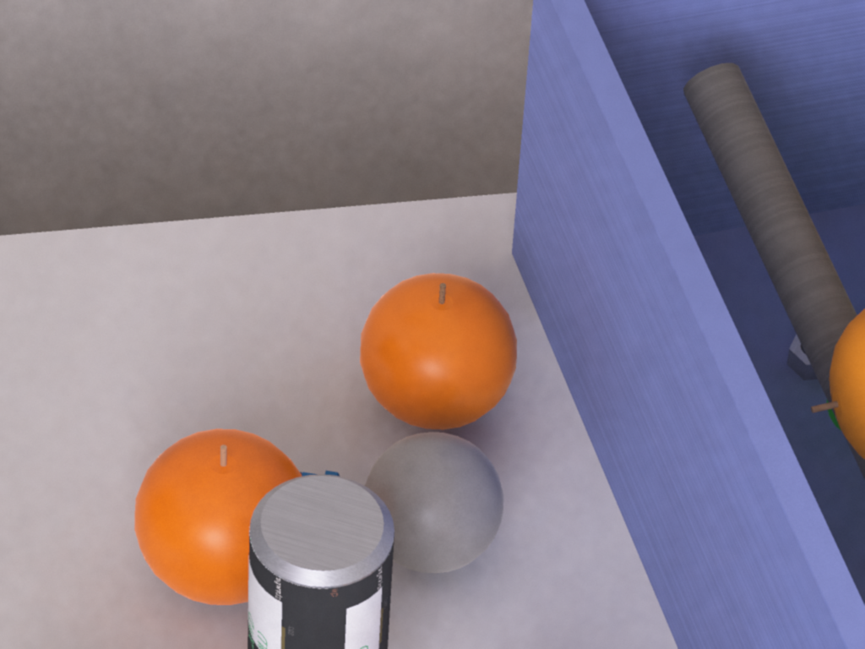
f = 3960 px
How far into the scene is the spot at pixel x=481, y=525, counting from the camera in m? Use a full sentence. The photo places the spot at pixel x=481, y=525 at a depth of 1.57 metres.
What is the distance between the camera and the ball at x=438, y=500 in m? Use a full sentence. The depth of the ball at x=438, y=500 is 1.56 metres.
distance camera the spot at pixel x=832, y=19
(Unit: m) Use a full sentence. The distance from the camera to the spot at pixel x=832, y=19 is 1.66 metres.
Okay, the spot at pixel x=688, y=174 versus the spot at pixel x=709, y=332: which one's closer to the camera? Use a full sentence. Comparing the spot at pixel x=688, y=174 with the spot at pixel x=709, y=332, the nearer to the camera is the spot at pixel x=709, y=332.
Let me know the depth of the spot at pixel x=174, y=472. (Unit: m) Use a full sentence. The depth of the spot at pixel x=174, y=472 is 1.56 metres.
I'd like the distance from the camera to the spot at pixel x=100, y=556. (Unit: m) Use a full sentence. Along the camera's viewing axis, the spot at pixel x=100, y=556 is 1.60 metres out.
